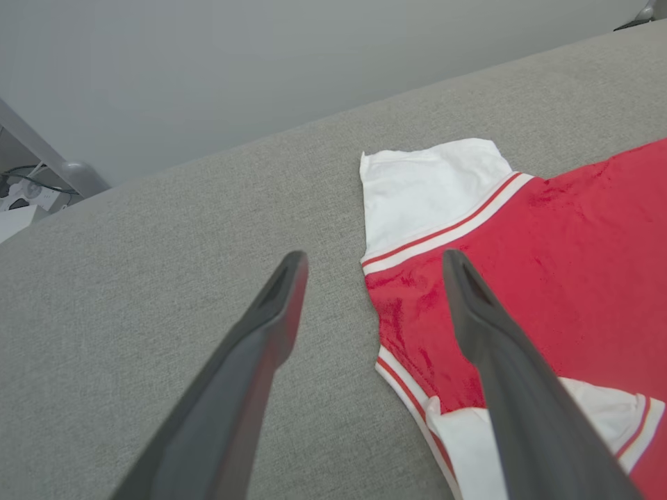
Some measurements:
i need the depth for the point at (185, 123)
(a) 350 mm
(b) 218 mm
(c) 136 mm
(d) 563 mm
d
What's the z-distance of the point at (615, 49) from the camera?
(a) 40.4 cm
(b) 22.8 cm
a
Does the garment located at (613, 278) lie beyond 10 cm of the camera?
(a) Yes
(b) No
a
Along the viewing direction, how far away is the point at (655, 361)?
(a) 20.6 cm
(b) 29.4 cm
a
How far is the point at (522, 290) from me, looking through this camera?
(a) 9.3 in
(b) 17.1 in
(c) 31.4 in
a
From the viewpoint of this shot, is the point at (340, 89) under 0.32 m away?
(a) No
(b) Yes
a
